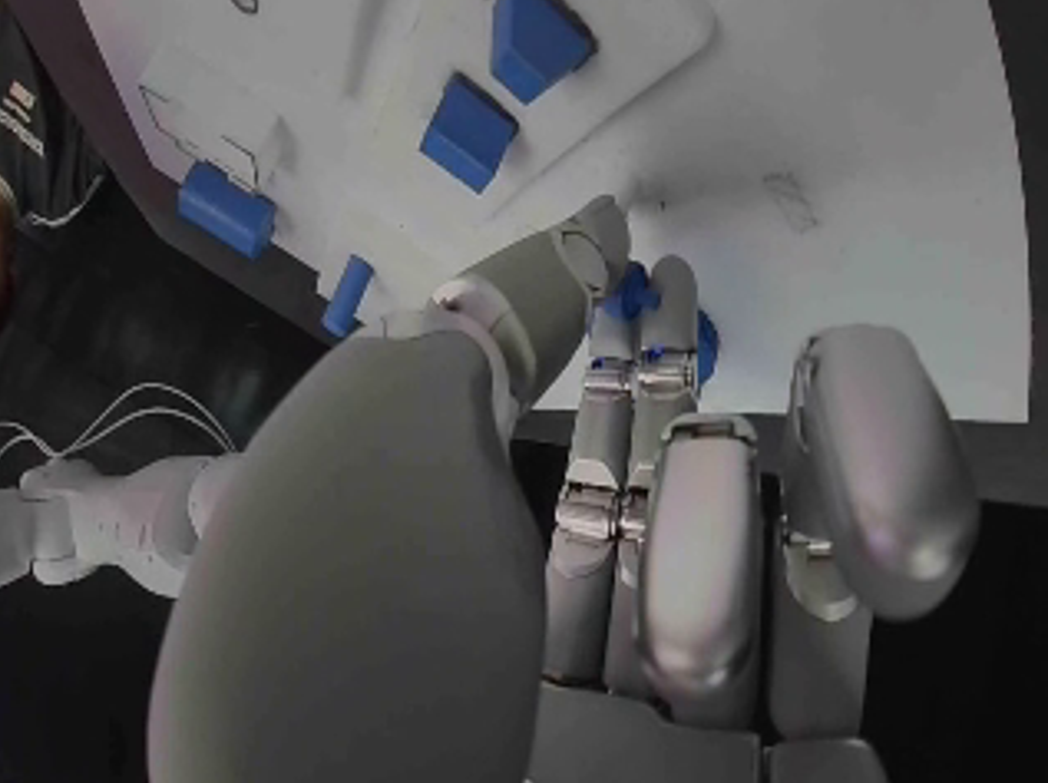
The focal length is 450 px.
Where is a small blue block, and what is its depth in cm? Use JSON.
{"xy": [471, 133], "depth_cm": 11.0}
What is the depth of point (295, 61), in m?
0.13
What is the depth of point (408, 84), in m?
0.12
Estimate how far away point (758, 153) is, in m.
0.10
